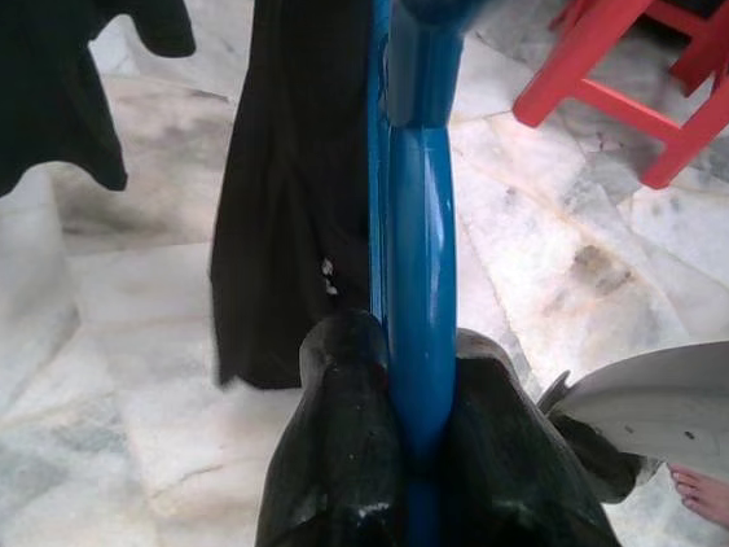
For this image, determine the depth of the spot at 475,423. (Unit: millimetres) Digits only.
61
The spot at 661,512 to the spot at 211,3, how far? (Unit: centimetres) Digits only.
123.9
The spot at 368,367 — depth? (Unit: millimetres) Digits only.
70
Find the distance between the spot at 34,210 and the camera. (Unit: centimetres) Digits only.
82.3
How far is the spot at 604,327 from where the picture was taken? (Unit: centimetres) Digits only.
94.6
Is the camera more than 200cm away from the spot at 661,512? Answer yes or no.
no
